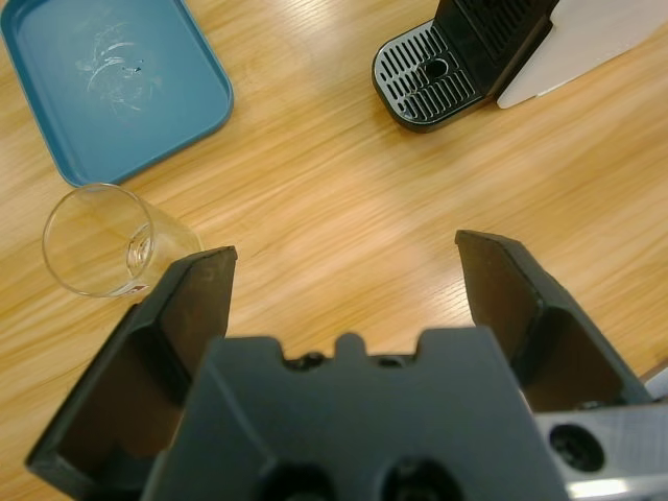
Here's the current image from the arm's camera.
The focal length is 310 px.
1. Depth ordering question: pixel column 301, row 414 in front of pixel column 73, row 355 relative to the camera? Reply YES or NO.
YES
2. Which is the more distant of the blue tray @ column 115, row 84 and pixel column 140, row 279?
the blue tray @ column 115, row 84
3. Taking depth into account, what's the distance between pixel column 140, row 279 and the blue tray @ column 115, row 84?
21 centimeters
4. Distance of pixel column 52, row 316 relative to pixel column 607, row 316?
49 centimeters
